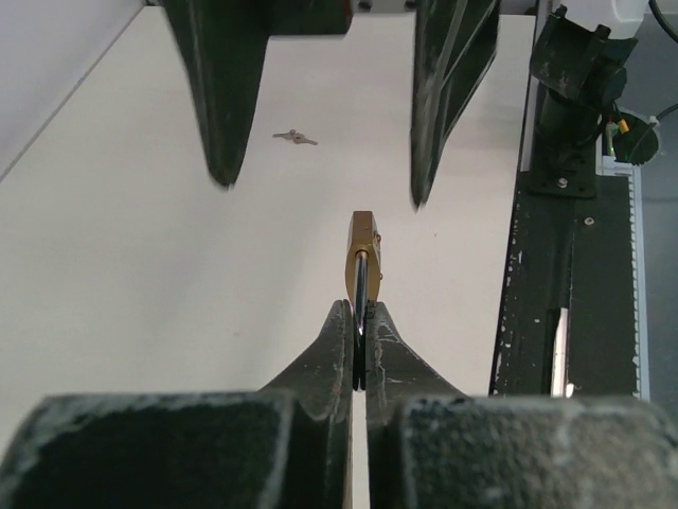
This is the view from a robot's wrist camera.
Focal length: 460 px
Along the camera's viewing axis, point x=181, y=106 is 69.5 cm out.
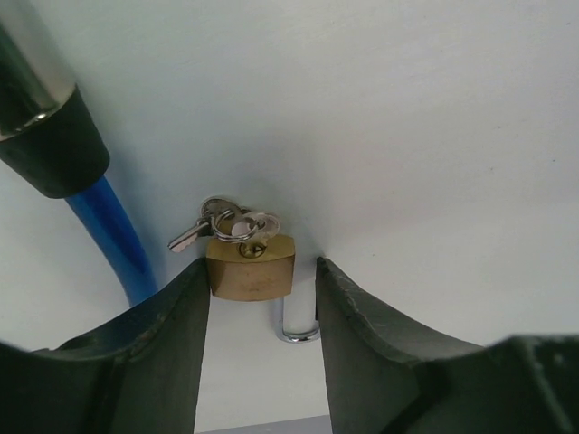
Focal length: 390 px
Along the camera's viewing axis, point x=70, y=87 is 8.1 cm out.
